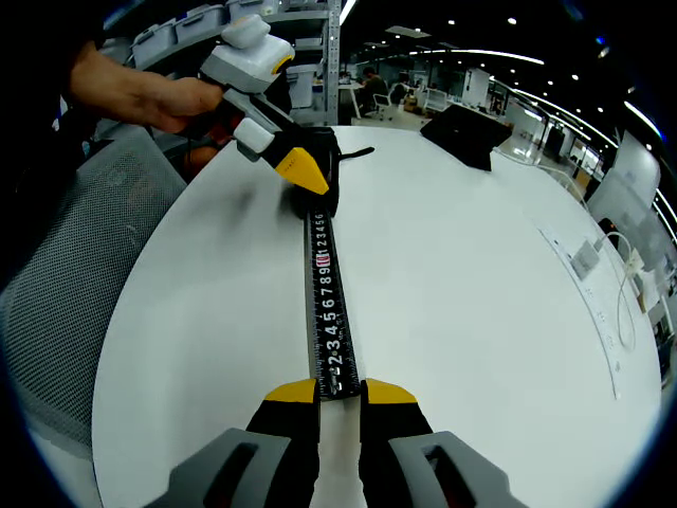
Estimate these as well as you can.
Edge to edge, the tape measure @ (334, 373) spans 2.5 cm.
